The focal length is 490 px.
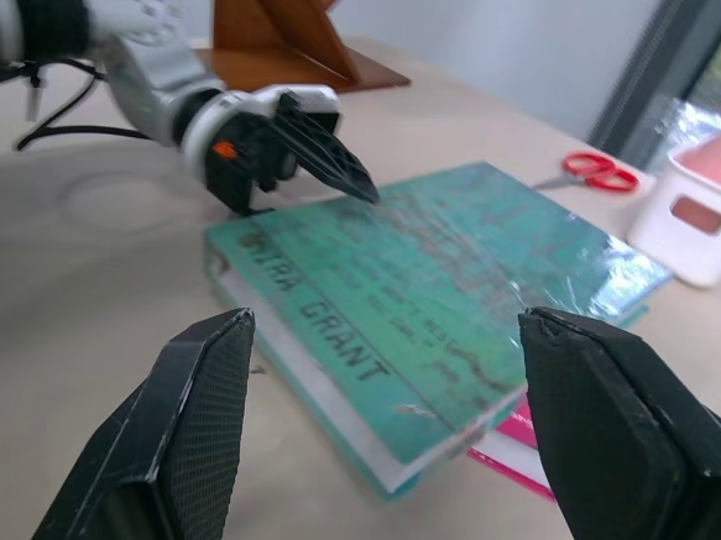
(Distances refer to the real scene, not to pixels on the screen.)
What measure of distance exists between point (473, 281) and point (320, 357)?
104 mm

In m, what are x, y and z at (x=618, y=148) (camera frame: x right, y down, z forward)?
(0.449, -0.211, 0.860)

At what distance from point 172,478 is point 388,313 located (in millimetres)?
184

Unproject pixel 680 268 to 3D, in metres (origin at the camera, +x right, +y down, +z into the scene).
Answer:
(0.266, -0.001, 0.412)

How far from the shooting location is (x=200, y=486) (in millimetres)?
67

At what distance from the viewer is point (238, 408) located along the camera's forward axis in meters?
0.09

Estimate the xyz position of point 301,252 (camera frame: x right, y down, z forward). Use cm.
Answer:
(-3.2, -0.9, 26.6)

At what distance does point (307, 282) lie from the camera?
9.75 inches

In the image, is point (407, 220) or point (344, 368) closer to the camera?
point (344, 368)

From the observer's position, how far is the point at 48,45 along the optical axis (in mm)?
251

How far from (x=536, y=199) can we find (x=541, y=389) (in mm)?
295

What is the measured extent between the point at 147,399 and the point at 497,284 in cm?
23.2

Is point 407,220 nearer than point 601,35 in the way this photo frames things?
Yes

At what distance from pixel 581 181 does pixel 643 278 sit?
0.28m

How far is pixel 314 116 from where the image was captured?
0.33m

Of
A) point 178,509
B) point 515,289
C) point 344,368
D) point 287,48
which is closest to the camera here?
point 178,509

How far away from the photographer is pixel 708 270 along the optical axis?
402mm

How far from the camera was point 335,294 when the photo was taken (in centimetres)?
24.4

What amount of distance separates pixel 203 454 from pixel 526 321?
0.217 feet

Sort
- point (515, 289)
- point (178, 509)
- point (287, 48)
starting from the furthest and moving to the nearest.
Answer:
point (287, 48), point (515, 289), point (178, 509)

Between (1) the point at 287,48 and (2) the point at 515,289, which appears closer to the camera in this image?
(2) the point at 515,289

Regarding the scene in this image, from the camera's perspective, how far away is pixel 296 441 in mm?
235

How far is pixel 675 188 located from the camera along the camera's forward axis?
400 mm
